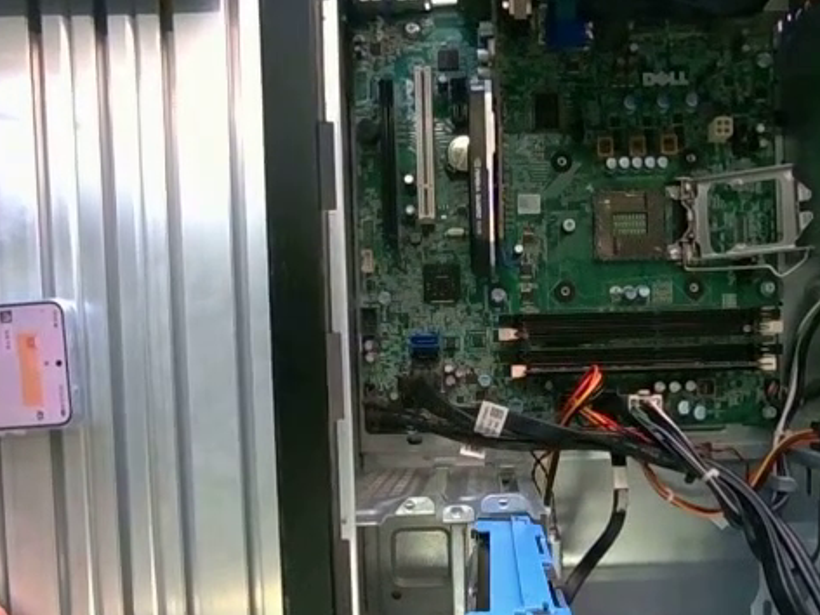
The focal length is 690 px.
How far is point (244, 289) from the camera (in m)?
0.417
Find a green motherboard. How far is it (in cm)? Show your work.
Pixel: (648, 108)
Endpoints: (560, 397), (568, 53)
Apparent size = √((568 - 560)² + (397 - 53)²) = 344 px
True size ≈ 19.8 cm
Distance = focal length · true size / apparent size = 690 · 19.8 / 344 = 39.7 cm
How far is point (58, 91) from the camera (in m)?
0.413
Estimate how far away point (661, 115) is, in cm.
39.6
